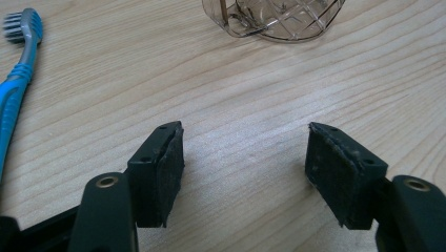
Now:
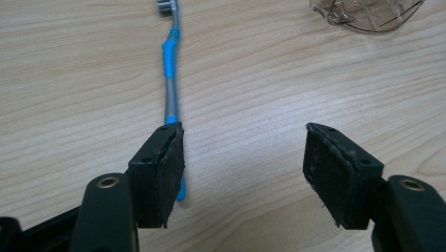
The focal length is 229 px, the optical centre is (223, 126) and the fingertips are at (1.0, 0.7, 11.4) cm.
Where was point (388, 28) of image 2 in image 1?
[311, 34]
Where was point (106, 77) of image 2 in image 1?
out of view
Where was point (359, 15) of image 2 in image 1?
[270, 21]
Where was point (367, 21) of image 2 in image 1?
[282, 28]
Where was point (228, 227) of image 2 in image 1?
out of view
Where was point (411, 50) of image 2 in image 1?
[342, 59]
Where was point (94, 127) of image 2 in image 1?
out of view
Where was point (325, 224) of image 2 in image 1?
out of view
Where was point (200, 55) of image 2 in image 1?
[62, 96]
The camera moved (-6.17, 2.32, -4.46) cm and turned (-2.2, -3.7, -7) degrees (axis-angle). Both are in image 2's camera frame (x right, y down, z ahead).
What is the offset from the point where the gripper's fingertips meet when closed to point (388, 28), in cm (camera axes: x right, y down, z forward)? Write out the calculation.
Match in image 1: (311, 34)
Lens distortion: small
Without the rotation = (311, 34) rotated by (2.2, 3.7, 7) degrees = (342, 34)
Parallax in x = 342 - 388 = -46 px
Pixels from centre = 342 - 223 = 119 px
Depth = (focal length * move right - pixels from centre * move ahead) / parallax = (229 * (-6.17) - 119 * (-4.46)) / (-46) = (-1412.93 - (-530.74)) / (-46) = -882.19 / (-46) = 19.2 cm
Right of the camera ~ 14.1 cm
Down from the camera ~ -8.2 cm
Offset = (right, down, depth) - fingertips = (14.1, -8.2, 19.2) - (1.0, 0.7, 11.4) = (13.1, -8.9, 7.8) cm
Between the fingers? no
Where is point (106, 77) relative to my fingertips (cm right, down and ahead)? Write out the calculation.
Match in image 1: out of view, so can't triangulate
Depth by eye ~ 16.5 cm
Right of the camera = (x - centre x) * depth / focal length = (106 - 223) * 16.5 / 229 = -8.4 cm
Down from the camera = (y - centre y) * depth / focal length = (77 - 126) * 16.5 / 229 = -3.5 cm
Offset = (right, down, depth) - fingertips = (-8.4, -3.5, 16.5) - (1.0, 0.7, 11.4) = (-9.4, -4.2, 5.1) cm
Between the fingers? no
